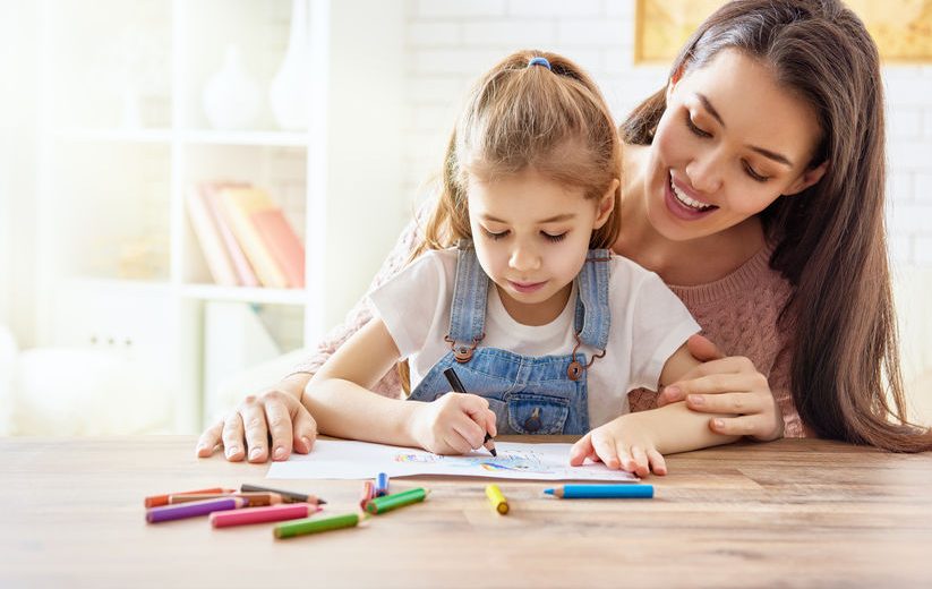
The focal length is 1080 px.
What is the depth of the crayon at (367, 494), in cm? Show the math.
Edges: (371, 480), (365, 511)
True size ≈ 3.1 cm
Apparent size = √((371 − 365)² + (511 − 480)²) = 32 px
Depth = focal length × true size ÷ apparent size = 1080 × 3.1 ÷ 32 = 104.6 cm
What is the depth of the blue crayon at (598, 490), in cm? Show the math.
Edges: (543, 491), (654, 491)
True size ≈ 11.4 cm
Apparent size = 654 − 543 = 111 px
Depth = focal length × true size ÷ apparent size = 1080 × 11.4 ÷ 111 = 110.9 cm
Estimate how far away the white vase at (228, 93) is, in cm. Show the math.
Edges: (232, 45), (232, 130)
True size ≈ 26.3 cm
Apparent size = 130 − 45 = 85 px
Depth = focal length × true size ÷ apparent size = 1080 × 26.3 ÷ 85 = 334.2 cm
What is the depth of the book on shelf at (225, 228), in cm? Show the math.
Edges: (230, 182), (241, 286)
True size ≈ 32.7 cm
Apparent size = √((241 − 230)² + (286 − 182)²) = 105 px
Depth = focal length × true size ÷ apparent size = 1080 × 32.7 ÷ 105 = 336.3 cm
